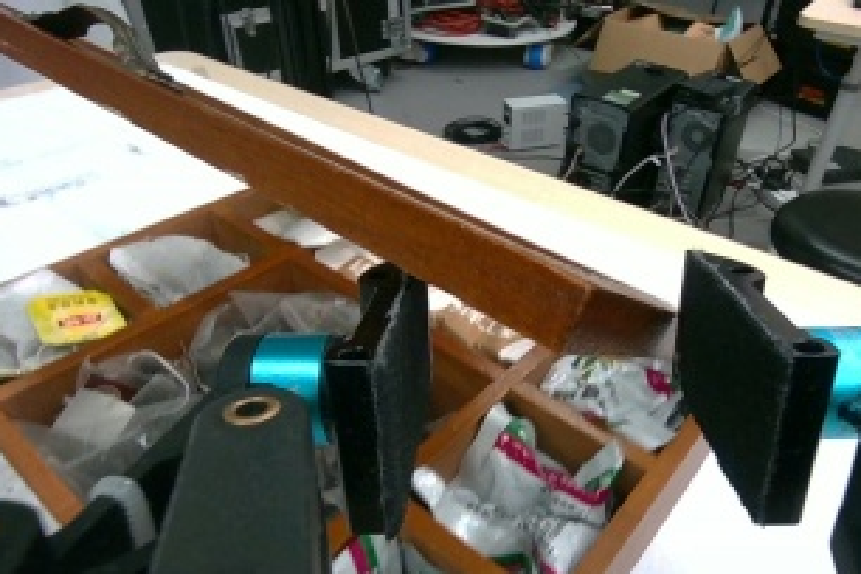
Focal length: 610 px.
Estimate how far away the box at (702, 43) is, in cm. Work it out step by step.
Real size: about 65.6 cm
Endpoints: (600, 36), (771, 48)
Apparent size = sqrt((771 - 600)^2 + (48 - 36)^2) = 171 px
Depth = focal length * real size / apparent size = 610 * 65.6 / 171 = 234.0 cm
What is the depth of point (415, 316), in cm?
10.1
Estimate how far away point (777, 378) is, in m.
0.077
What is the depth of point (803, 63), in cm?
239.9
